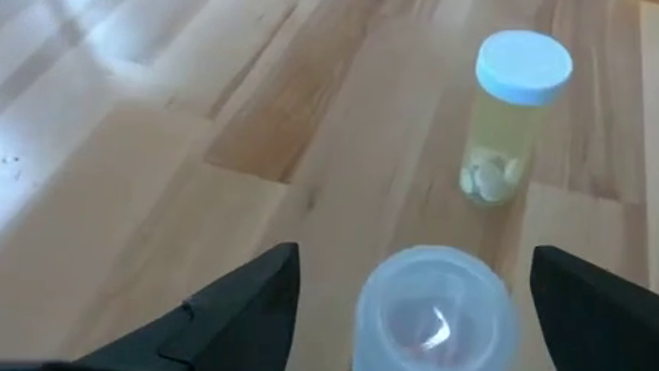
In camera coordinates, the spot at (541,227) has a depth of 17.0 cm.
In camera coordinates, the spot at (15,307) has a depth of 16.8 cm.
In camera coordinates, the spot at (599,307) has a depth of 7.6 cm.
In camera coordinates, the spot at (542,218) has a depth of 17.2 cm.
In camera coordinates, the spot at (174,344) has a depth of 6.4 cm.
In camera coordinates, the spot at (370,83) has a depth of 22.1 cm.
